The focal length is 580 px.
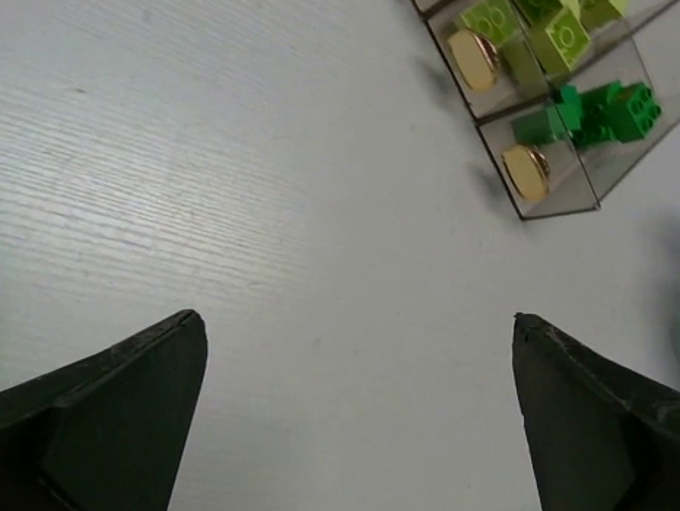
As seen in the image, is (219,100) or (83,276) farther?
(219,100)

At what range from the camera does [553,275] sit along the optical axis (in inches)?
16.56

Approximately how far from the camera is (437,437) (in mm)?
356

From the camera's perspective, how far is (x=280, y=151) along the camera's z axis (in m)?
0.322

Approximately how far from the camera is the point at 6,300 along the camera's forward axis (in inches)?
9.97

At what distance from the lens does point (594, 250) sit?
1.465 ft

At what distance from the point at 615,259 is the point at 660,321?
80 millimetres

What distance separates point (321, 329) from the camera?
324mm

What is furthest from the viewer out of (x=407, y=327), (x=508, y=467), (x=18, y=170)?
(x=508, y=467)

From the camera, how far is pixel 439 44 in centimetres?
37.9

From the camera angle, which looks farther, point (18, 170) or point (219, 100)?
point (219, 100)

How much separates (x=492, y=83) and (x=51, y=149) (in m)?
0.245

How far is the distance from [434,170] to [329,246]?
0.094 metres

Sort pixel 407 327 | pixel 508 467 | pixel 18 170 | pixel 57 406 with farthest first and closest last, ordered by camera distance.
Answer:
pixel 508 467, pixel 407 327, pixel 18 170, pixel 57 406

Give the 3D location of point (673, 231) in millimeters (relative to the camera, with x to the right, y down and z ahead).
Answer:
(305, -22, 503)

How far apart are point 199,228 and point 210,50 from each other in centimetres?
9.5

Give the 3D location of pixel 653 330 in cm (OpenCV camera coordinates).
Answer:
(27.0, 6.5, 47.5)

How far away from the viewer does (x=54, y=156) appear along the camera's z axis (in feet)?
0.877

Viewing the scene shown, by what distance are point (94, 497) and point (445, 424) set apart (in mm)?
294

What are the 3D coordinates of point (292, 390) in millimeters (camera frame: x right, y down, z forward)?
(-25, 73, 313)

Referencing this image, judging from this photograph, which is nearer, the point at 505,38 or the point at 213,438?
the point at 213,438

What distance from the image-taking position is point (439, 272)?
0.369 m

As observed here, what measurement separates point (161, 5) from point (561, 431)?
28.3cm
